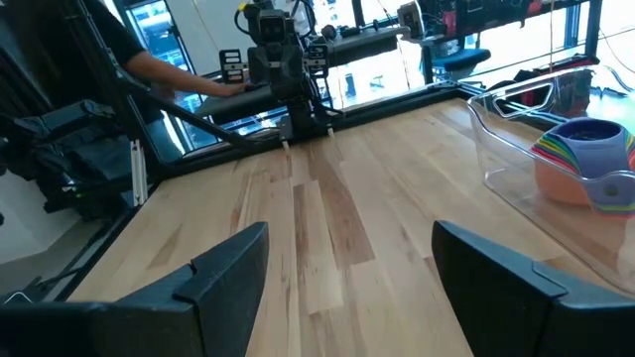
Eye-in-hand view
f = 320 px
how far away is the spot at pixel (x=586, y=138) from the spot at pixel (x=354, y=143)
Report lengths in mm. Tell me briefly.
Approximately 387 mm.
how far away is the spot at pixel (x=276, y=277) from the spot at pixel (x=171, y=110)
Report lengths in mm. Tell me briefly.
Approximately 516 mm.
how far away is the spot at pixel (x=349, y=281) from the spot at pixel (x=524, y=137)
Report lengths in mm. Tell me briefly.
Approximately 377 mm.
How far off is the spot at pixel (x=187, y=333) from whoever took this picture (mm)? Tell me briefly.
Around 55 mm.
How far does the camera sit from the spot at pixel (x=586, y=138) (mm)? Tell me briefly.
The spot at pixel (x=586, y=138) sits about 337 mm away.
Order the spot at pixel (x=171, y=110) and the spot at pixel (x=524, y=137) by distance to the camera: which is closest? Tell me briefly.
The spot at pixel (x=524, y=137) is in front.
